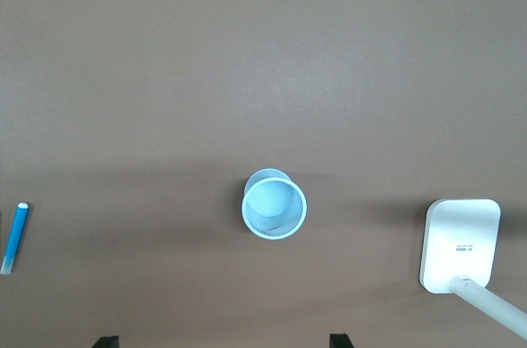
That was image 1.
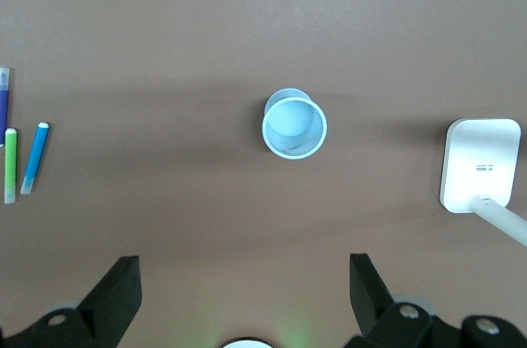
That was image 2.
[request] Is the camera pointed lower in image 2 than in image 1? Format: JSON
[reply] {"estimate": "yes"}
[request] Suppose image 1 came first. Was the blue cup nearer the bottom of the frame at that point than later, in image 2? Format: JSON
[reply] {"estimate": "yes"}
